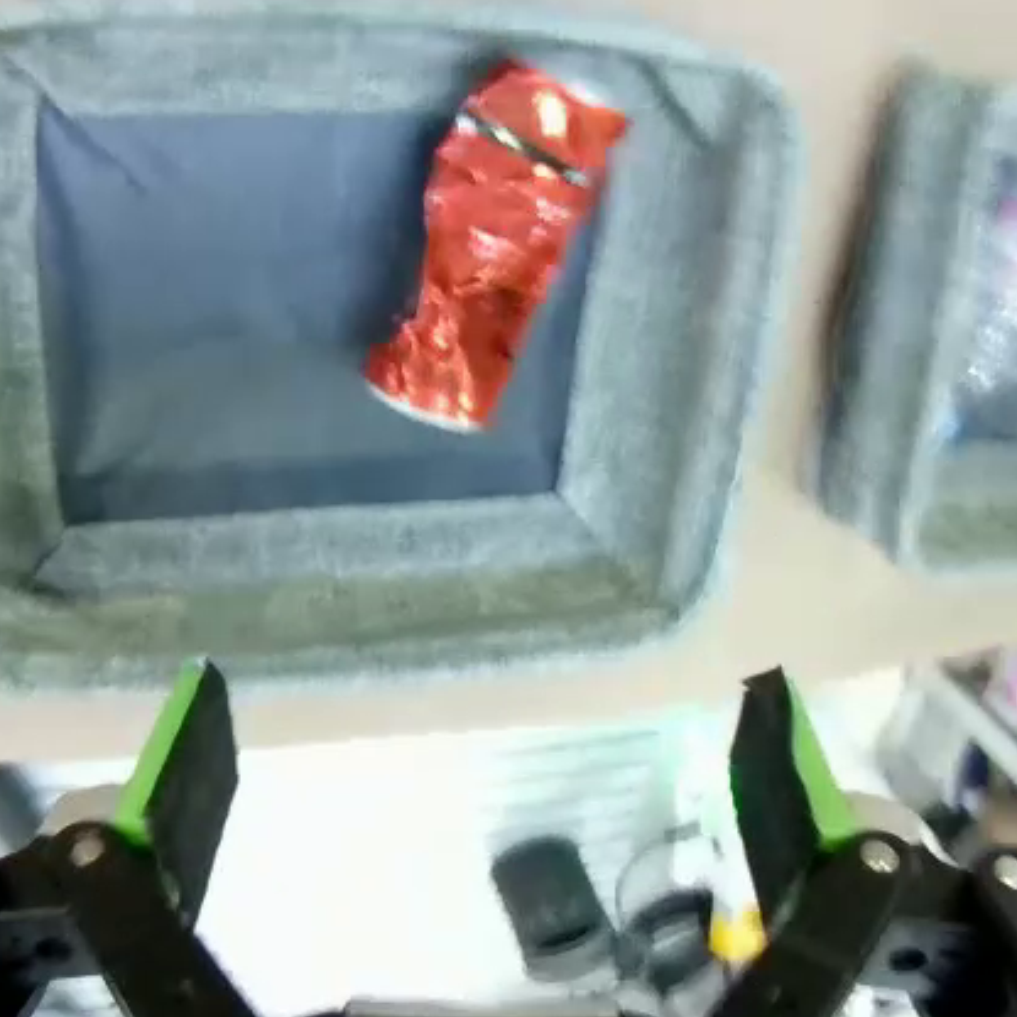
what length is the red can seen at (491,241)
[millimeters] 117 mm.
